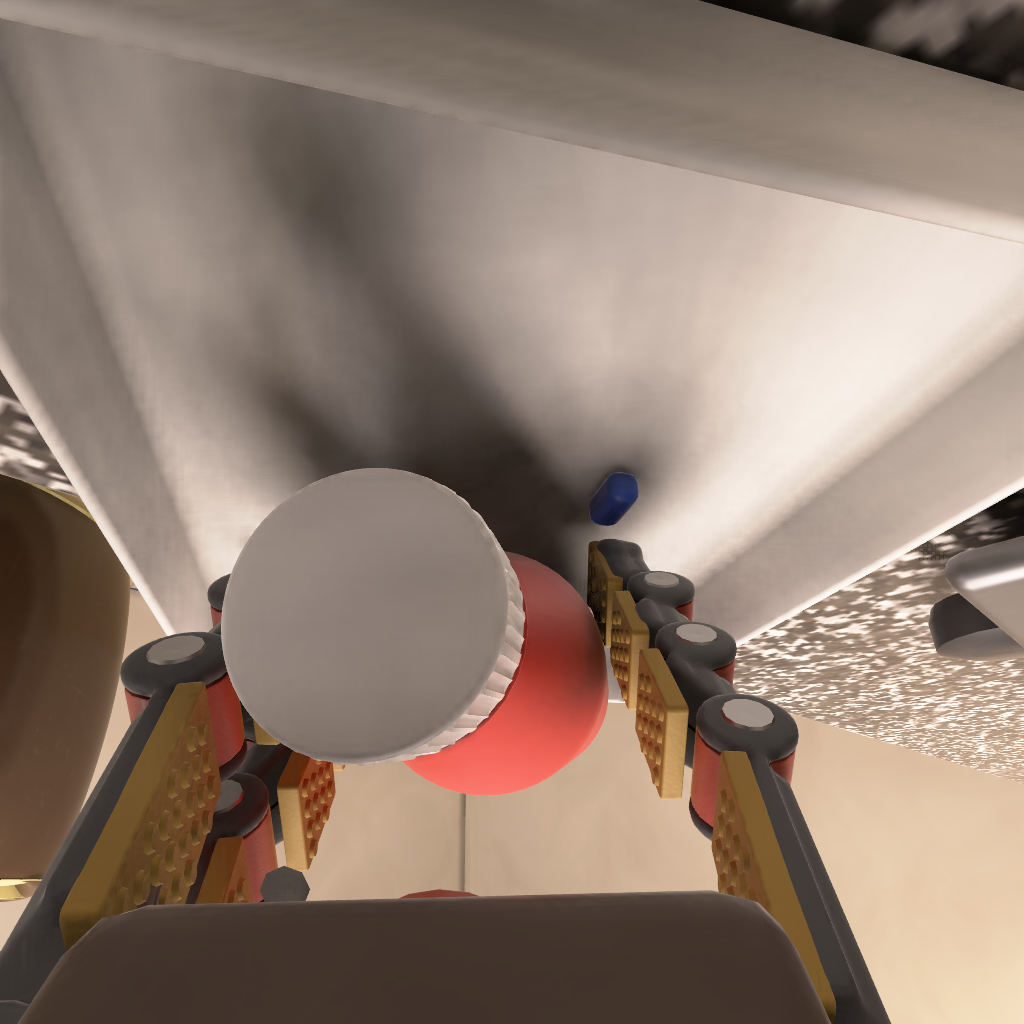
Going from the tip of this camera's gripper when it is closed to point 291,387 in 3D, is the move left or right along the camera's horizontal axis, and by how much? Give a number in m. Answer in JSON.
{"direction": "left", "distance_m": 0.037}

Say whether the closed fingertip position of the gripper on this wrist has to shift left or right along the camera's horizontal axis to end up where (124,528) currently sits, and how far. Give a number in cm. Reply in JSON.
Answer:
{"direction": "left", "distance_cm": 6.9}

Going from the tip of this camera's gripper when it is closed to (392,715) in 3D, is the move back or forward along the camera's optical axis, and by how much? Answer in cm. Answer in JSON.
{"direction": "back", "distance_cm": 9.3}

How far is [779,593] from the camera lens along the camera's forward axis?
184 millimetres

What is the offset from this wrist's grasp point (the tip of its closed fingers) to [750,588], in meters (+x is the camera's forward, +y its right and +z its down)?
(0.030, 0.074, -0.001)

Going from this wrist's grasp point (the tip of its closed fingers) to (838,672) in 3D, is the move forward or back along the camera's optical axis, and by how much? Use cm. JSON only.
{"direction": "forward", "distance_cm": 18.5}

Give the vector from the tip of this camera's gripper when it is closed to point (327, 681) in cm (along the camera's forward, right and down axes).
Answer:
(-9.1, -1.4, -0.4)

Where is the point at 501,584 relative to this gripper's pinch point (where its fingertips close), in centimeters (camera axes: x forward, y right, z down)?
(-9.0, 0.5, -1.5)

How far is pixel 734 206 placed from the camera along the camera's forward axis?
0.331ft

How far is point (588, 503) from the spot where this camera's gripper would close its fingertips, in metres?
0.04

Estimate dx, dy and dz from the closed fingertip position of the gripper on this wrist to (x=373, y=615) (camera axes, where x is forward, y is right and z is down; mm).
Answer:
(-89, -9, -11)

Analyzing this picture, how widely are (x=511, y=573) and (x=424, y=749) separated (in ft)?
0.07

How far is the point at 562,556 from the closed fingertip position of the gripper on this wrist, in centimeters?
5.0

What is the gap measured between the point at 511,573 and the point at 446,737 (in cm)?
2.1

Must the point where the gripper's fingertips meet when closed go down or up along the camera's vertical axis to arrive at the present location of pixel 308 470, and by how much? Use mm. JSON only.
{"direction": "up", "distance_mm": 32}

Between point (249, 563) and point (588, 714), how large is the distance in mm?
85

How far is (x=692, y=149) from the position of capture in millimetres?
64

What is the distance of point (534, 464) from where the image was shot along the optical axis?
0.16 meters

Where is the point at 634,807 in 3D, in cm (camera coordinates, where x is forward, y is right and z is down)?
(273.3, 48.0, 115.8)

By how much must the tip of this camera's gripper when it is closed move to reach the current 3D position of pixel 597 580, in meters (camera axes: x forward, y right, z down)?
(0.005, 0.028, -0.006)
